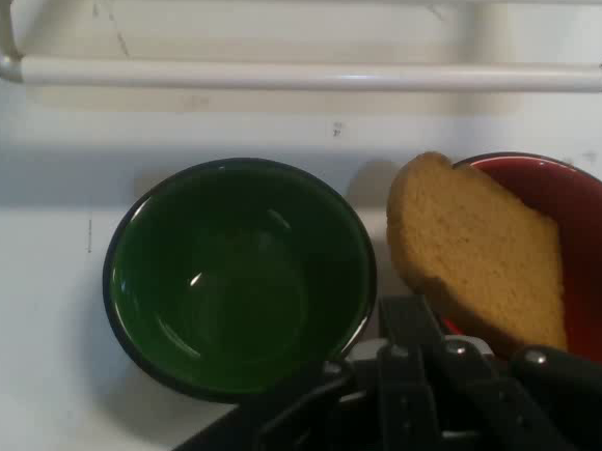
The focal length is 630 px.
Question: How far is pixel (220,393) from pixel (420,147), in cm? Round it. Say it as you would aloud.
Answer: Twenty-five centimetres

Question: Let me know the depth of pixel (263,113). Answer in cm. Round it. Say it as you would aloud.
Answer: Forty-nine centimetres

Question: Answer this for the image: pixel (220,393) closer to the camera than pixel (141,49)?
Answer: Yes

